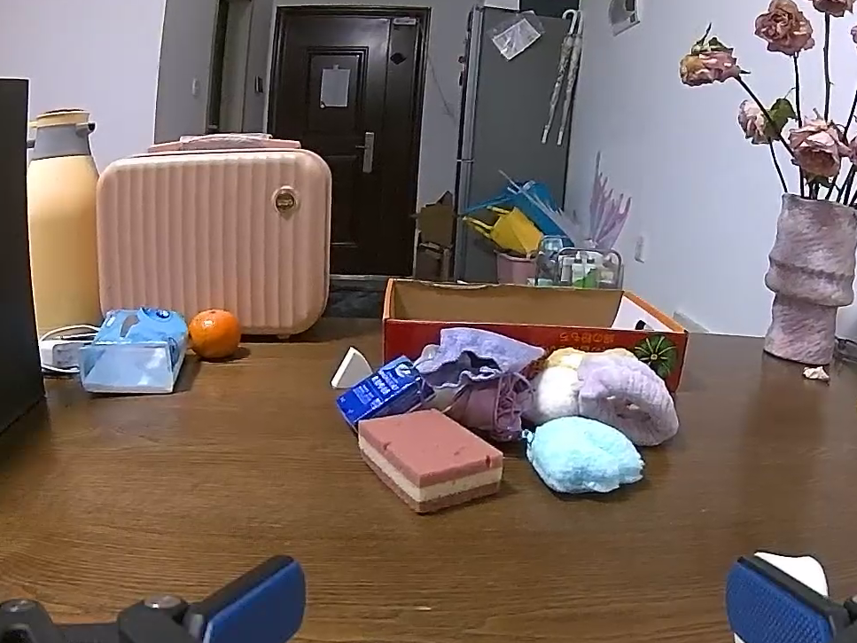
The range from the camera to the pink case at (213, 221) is 73 cm.
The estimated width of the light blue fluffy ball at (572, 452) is 9 cm.
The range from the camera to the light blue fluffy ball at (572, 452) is 49 cm.
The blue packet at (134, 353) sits 59 cm from the camera.
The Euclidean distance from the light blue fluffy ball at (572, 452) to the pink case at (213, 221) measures 54 cm.
